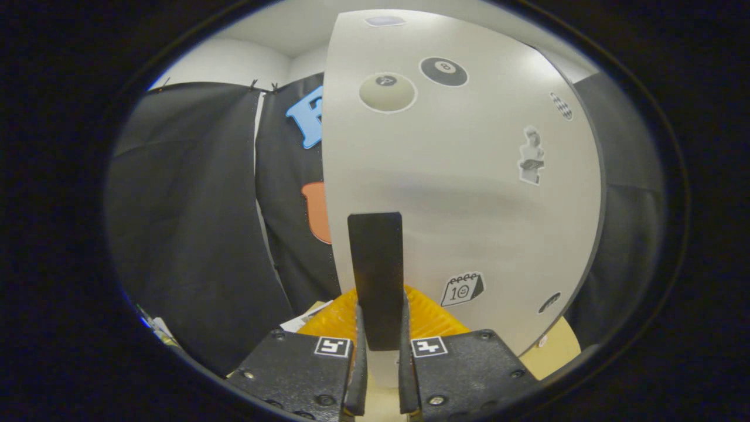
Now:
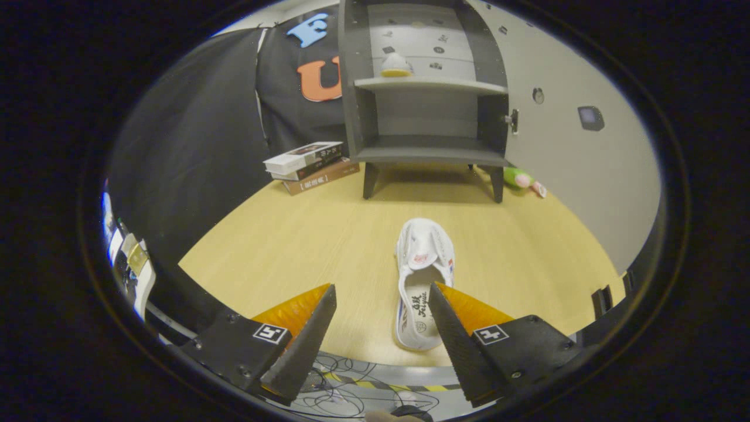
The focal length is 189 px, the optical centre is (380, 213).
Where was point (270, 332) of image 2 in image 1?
on the gripper
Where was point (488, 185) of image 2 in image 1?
hidden
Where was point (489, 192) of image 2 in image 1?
hidden
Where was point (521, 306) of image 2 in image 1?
out of view
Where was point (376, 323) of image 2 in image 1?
out of view
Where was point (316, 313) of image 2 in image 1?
on the gripper
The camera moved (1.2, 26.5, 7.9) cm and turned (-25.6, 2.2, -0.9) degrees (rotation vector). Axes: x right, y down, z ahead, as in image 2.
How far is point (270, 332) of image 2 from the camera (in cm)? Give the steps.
Match in image 1: it moves with the camera, so can't triangulate
Estimated depth ≈ 6.1 cm
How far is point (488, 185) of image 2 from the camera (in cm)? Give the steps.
Match in image 1: hidden, so can't triangulate
Estimated depth ≈ 46.6 cm
